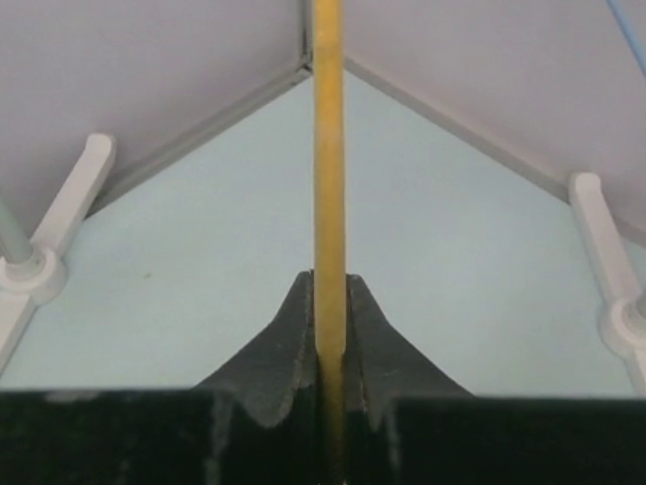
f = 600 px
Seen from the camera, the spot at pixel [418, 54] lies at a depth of 73 cm.
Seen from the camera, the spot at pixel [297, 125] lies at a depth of 73 cm.
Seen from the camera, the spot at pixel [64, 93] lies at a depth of 61 cm.
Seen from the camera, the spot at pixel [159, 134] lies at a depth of 74 cm.
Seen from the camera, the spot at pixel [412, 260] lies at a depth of 61 cm.
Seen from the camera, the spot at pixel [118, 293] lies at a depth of 58 cm.
